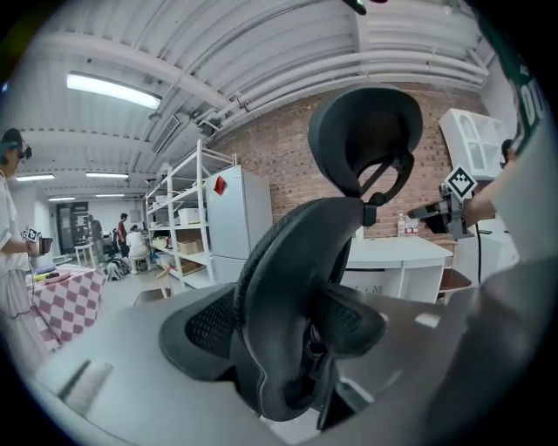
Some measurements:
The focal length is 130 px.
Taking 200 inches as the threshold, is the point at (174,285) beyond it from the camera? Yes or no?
No
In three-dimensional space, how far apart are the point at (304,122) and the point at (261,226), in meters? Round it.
1.37
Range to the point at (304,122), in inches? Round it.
55
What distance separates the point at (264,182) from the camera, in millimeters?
1489
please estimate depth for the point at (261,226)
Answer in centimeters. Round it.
139
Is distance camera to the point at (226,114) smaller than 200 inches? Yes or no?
Yes
